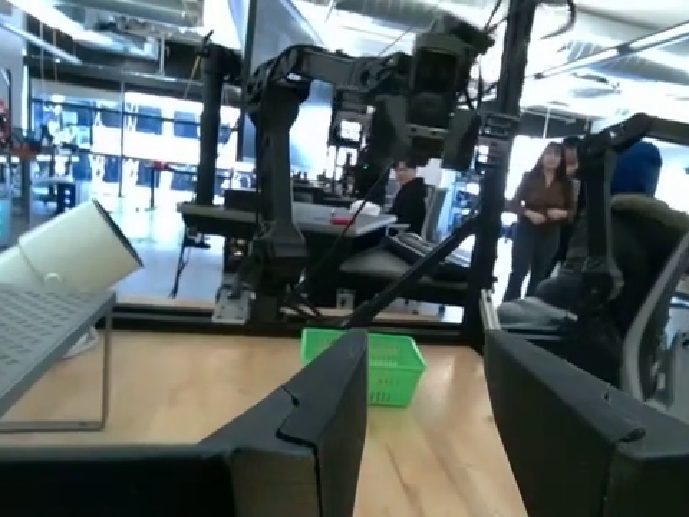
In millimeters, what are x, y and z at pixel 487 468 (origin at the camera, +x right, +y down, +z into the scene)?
(143, 211, 451)

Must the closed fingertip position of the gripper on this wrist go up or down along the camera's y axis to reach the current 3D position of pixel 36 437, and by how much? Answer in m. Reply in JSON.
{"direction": "down", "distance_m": 0.143}

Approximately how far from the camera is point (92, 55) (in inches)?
182.27

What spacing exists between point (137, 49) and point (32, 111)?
1093mm

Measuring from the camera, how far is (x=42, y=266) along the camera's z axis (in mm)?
568

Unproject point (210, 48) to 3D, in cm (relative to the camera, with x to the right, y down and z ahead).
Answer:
(-33.1, -52.3, 119.1)

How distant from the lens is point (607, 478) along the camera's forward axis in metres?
0.056

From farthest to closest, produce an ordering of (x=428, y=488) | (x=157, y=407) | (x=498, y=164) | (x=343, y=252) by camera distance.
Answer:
(x=343, y=252), (x=498, y=164), (x=157, y=407), (x=428, y=488)

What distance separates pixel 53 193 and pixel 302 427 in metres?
5.223

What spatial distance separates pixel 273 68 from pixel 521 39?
39.7 centimetres

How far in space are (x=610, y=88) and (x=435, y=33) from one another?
15.891 feet

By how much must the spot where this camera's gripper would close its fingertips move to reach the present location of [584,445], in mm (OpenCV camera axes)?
(13, 6, -47)

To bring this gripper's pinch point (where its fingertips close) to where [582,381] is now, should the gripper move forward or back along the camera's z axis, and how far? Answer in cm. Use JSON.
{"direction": "back", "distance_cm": 3.5}

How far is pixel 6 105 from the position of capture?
4.496 metres

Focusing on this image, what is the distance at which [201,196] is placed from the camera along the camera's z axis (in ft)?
4.065

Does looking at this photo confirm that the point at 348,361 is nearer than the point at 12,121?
Yes

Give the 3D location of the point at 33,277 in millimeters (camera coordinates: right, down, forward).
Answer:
(-356, 23, 564)

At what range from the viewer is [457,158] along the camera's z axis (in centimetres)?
44.9

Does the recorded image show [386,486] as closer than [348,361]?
No

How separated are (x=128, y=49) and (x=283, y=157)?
15.559 ft

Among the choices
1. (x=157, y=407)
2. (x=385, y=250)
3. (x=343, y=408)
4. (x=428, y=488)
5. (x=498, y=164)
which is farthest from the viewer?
(x=385, y=250)

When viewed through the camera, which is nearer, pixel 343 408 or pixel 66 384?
pixel 343 408

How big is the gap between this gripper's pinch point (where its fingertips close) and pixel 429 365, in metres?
0.631

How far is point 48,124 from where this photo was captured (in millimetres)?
4426

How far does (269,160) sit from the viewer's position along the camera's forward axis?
0.738 m

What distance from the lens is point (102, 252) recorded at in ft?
1.932

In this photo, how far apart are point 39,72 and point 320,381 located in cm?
553.2
